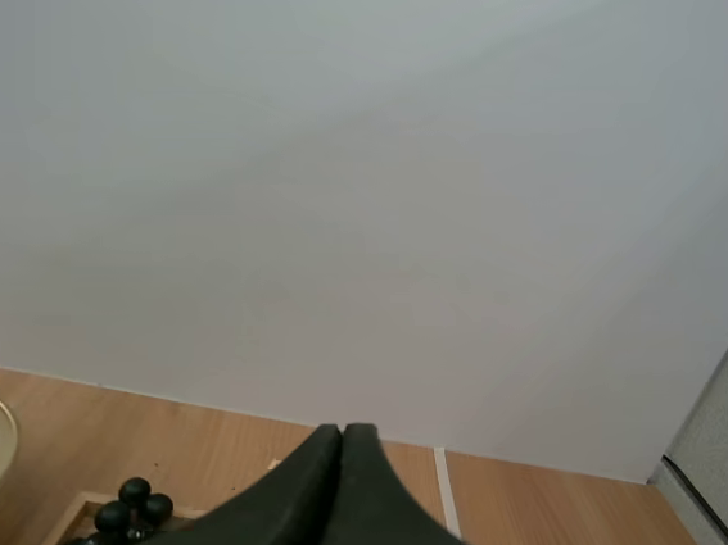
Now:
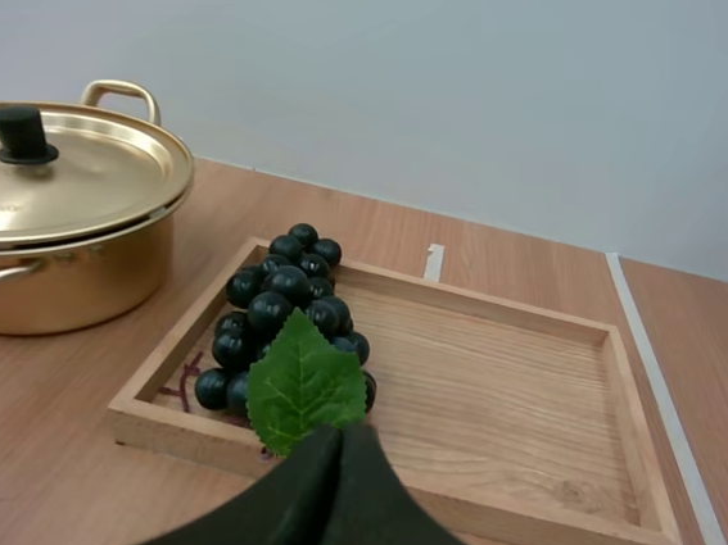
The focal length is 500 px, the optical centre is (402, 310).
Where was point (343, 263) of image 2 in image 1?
[175, 513]
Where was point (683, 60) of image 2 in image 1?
[472, 306]
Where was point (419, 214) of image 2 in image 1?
[263, 424]
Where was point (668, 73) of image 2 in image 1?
[462, 314]
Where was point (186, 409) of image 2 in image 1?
out of view
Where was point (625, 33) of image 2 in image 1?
[425, 287]
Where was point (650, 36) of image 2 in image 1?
[444, 289]
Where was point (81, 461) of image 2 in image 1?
out of view
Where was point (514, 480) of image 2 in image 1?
out of view
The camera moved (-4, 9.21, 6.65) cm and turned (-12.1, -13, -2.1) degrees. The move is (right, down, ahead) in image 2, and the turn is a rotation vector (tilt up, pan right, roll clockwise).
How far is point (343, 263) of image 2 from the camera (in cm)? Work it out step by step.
Match in image 1: (175, 513)
Lens distortion: small
Corrected for the turn = (175, 513) rotated by (12.1, 13, 2.1) degrees = (305, 383)
Parallax in y = 383 - 263 = 120 px
Pixels from centre = 383 - 310 = 73 px
Depth = (focal length * move down - pixels from centre * move ahead) / parallax = (500 * 9.21 - 73 * 6.65) / 120 = (4605 - 485.45) / 120 = 4119.55 / 120 = 34.3 cm
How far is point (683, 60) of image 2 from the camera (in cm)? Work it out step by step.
Match in image 1: (472, 306)
Lens distortion: small
Corrected for the turn = (472, 306) rotated by (12.1, 13, 2.1) degrees = (600, 200)
Parallax in y = 200 - 60 = 140 px
Pixels from centre = 200 - 310 = -110 px
Depth = (focal length * move down - pixels from centre * move ahead) / parallax = (500 * 9.21 - (-110) * 6.65) / 140 = (4605 - (-731.5)) / 140 = 5336.5 / 140 = 38.1 cm
